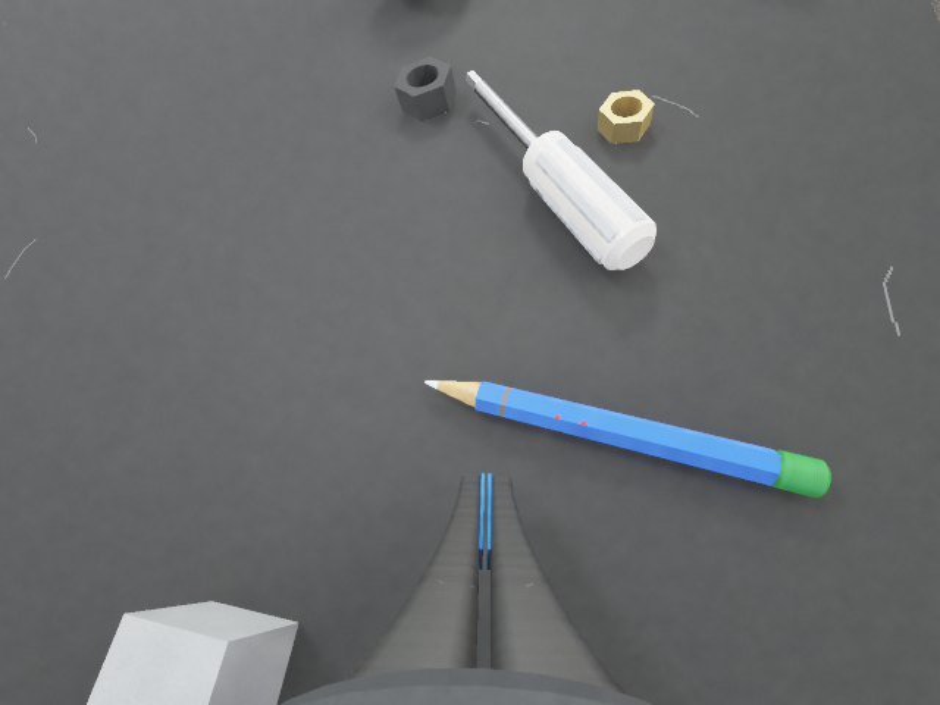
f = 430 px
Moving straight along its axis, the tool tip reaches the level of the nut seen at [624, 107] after 5.0 in.
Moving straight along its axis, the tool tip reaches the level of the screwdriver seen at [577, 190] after 2.9 in.
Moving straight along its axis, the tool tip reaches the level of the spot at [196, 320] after 3.1 in.
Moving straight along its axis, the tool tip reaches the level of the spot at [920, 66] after 4.9 in.
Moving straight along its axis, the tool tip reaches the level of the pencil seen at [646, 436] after 0.5 in.
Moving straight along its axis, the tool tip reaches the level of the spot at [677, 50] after 6.3 in.
